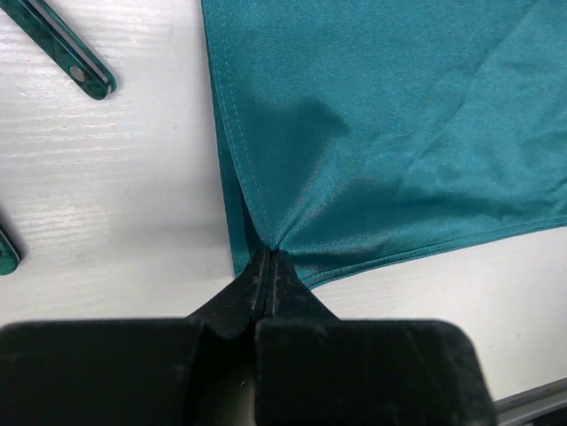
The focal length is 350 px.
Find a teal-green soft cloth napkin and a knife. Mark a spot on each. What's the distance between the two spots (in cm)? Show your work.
Teal-green soft cloth napkin: pixel (391, 132), depth ≈ 18.0 cm
Knife: pixel (36, 18), depth ≈ 11.8 cm
Gap across the image ≈ 14.2 cm
Depth gap = 18.0 - 11.8 = 6.2 cm
Distance = sqrt(gap across the image^2 + depth gap^2) = sqrt(14.2^2 + 6.2^2) = 15.5 cm
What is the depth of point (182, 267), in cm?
17.8
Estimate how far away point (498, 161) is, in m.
0.211
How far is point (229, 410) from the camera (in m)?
0.058
